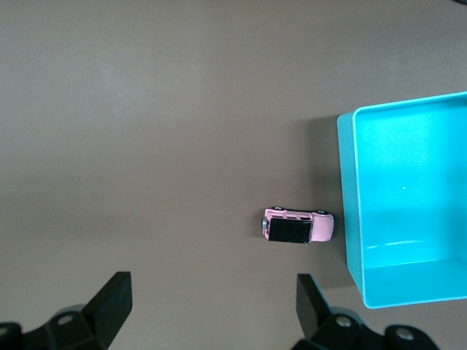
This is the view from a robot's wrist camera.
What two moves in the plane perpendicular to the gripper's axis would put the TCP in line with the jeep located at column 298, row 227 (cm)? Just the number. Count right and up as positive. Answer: [12.3, -6.5]
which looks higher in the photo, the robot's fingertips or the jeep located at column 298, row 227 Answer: the jeep located at column 298, row 227
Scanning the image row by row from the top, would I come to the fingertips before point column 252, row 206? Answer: no
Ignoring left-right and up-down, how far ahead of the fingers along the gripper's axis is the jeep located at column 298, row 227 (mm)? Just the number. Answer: 317
